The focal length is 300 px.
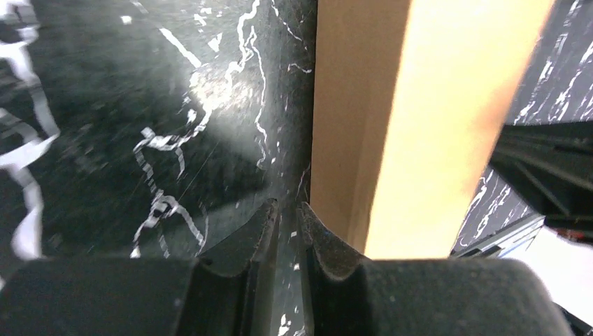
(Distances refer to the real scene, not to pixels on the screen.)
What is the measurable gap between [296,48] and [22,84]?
0.097 m

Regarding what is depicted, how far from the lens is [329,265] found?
0.072 meters

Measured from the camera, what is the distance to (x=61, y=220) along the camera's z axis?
4.44 inches

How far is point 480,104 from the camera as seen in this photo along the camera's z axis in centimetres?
13.3

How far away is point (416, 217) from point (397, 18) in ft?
0.328

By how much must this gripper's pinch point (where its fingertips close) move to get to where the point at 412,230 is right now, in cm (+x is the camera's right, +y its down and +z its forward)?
(6.7, 1.4, 1.1)

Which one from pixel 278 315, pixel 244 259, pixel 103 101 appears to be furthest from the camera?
pixel 278 315

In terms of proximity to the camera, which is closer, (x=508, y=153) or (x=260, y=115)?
(x=260, y=115)

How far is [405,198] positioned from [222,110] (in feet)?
0.299

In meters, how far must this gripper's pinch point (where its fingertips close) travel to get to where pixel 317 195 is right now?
0.029

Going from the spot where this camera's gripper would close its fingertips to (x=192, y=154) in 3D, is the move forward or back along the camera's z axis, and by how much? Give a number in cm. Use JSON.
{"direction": "back", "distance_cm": 2.1}

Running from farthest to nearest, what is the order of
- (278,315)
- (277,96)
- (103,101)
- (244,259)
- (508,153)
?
(278,315)
(508,153)
(277,96)
(103,101)
(244,259)

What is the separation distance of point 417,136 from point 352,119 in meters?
0.027

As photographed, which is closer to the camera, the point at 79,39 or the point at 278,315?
the point at 79,39

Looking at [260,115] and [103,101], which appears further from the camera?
[260,115]

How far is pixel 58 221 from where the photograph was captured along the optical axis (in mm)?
112

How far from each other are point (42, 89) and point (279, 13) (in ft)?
0.281

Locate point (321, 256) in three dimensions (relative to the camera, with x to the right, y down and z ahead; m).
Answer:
(0.008, 0.022, 0.079)

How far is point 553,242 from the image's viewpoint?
2.005ft

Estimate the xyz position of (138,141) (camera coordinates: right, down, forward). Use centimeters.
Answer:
(-5.8, -1.1, 11.4)

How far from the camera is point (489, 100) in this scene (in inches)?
5.38

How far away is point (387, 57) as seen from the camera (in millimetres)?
100

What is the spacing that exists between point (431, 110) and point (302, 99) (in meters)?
0.058

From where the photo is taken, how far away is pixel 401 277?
3.2cm

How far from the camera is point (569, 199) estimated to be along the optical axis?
179 mm

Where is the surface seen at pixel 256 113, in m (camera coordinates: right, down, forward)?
(-0.015, -0.026, 0.136)

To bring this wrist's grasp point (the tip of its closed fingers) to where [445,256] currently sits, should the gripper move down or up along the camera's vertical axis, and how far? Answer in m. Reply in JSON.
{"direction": "down", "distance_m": 0.041}
